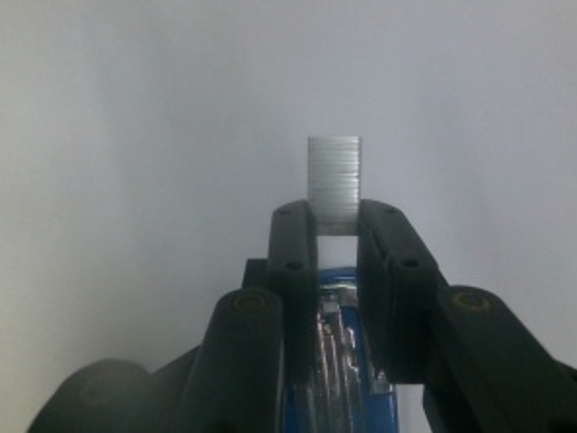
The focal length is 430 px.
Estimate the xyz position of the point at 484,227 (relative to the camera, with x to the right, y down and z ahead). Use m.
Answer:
(0.084, 0.005, 0.180)

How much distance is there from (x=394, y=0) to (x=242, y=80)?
0.07 meters

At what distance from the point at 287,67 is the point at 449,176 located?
0.279 ft

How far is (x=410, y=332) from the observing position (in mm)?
75

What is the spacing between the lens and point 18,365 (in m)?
0.19

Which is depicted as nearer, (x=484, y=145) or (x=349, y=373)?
(x=349, y=373)

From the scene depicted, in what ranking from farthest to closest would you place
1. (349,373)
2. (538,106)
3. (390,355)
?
1. (538,106)
2. (349,373)
3. (390,355)

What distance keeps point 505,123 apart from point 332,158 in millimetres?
125

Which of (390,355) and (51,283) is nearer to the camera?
(390,355)

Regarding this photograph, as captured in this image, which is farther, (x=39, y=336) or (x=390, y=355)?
(x=39, y=336)

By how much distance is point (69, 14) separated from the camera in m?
0.19

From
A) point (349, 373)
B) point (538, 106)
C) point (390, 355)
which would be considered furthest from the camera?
point (538, 106)

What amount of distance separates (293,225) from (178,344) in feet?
0.40

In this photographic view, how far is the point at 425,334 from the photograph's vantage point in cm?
7.5

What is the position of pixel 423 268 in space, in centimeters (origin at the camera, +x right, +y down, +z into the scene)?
(2.4, 0.9, 7.3)

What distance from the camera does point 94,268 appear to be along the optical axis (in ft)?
0.62

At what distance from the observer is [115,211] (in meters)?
0.19

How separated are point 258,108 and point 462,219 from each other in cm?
10.1

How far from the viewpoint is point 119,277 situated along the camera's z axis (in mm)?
190

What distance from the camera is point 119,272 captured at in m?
0.19

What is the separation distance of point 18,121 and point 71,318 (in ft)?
0.30

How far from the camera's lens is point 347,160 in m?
0.09

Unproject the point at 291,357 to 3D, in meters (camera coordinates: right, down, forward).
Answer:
(0.001, 0.025, 0.074)
